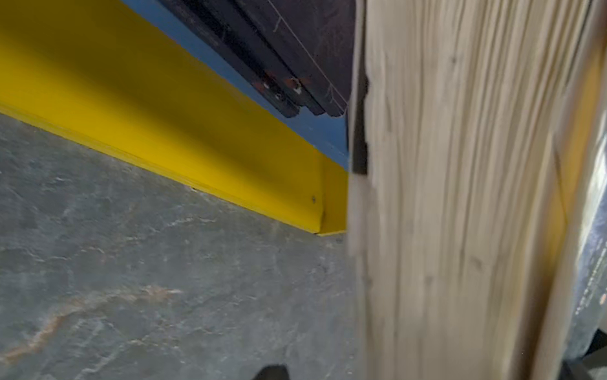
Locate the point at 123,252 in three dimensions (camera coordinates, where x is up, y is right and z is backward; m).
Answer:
(-0.037, -0.118, -0.350)

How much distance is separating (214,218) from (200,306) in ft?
0.235

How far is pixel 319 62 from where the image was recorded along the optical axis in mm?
231

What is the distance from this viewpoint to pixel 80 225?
12.85 inches

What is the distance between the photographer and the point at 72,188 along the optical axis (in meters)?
0.325

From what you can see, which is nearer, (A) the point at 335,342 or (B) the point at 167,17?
(B) the point at 167,17

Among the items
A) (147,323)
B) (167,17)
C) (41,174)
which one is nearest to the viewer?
(167,17)

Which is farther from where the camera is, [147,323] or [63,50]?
[147,323]

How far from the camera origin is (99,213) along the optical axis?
0.339 metres

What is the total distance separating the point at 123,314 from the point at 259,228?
0.167 meters

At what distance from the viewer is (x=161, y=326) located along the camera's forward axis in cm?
37.0

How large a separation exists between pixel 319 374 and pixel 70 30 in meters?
0.416

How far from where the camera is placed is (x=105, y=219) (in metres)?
0.342

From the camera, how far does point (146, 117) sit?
0.367 meters

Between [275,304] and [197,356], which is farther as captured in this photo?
[275,304]

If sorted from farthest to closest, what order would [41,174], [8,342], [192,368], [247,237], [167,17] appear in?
[247,237] → [192,368] → [41,174] → [8,342] → [167,17]

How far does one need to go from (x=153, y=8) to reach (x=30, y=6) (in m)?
0.144

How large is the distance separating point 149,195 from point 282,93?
16.8cm

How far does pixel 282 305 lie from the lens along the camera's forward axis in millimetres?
505

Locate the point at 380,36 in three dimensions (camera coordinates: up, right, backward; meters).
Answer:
(0.027, 0.015, -0.080)

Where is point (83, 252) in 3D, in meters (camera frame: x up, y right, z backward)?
(-0.034, -0.133, -0.327)

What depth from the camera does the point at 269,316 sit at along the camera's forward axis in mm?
486

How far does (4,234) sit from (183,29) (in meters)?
0.157
